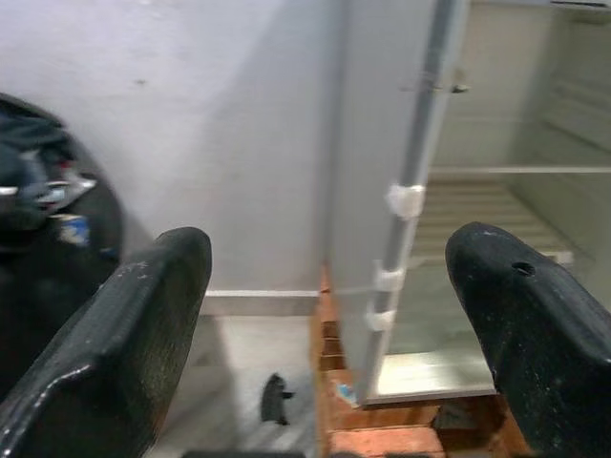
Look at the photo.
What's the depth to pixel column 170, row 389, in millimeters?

Somewhere near 77 mm.

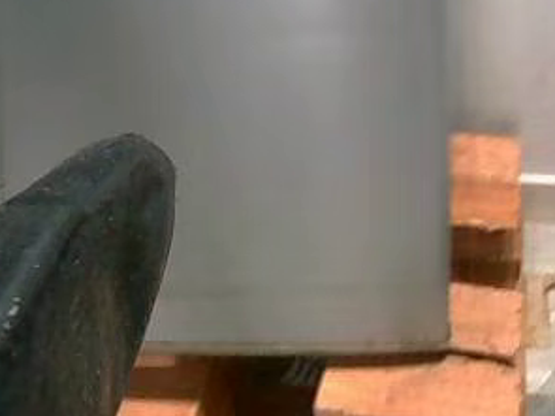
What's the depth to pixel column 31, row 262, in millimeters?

Somewhere near 70 mm.

